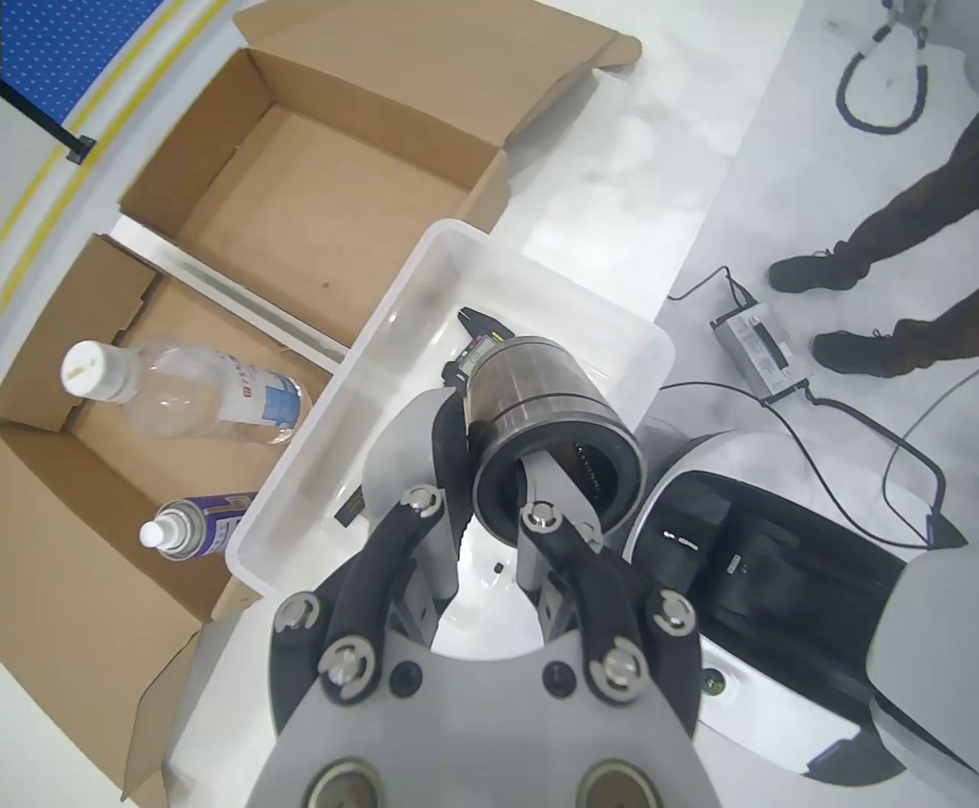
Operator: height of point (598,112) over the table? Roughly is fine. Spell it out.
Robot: zero inches
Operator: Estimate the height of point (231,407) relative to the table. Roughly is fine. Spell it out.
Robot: four inches
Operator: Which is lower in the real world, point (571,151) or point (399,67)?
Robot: point (571,151)
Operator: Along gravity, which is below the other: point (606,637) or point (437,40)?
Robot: point (437,40)
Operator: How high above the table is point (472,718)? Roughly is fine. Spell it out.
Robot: eleven inches
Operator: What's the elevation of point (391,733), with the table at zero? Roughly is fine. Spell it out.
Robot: eleven inches
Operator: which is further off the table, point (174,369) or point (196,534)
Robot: point (174,369)
